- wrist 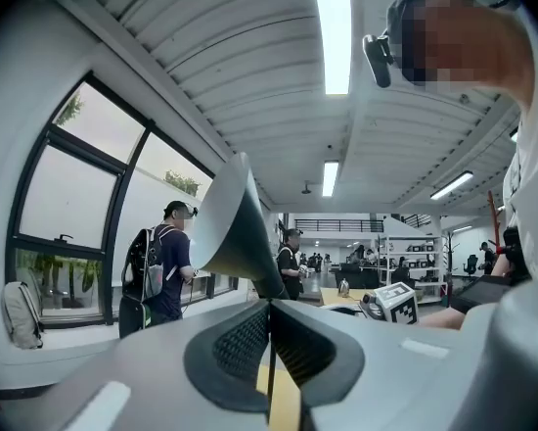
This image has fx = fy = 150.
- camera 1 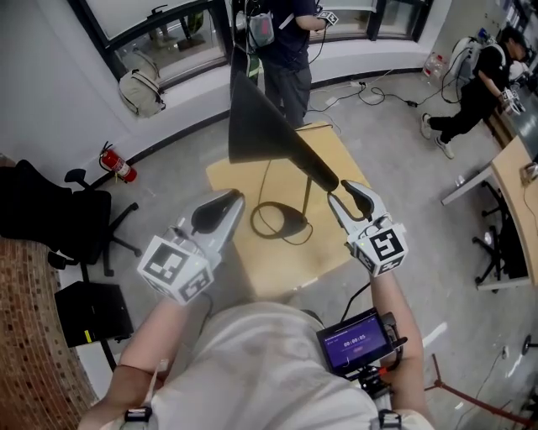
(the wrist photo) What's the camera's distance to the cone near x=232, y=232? Around 0.13 m.
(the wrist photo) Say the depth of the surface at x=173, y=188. It's about 1.78 m away.
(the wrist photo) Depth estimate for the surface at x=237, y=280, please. The depth is 3.18 m.
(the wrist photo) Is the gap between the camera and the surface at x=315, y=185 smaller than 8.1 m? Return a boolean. true
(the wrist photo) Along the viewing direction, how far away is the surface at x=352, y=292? It's roughly 1.84 m from the lens.
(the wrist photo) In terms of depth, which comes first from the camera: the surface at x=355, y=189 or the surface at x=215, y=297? The surface at x=215, y=297, I think.
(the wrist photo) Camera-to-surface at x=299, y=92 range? About 1.35 m from the camera.
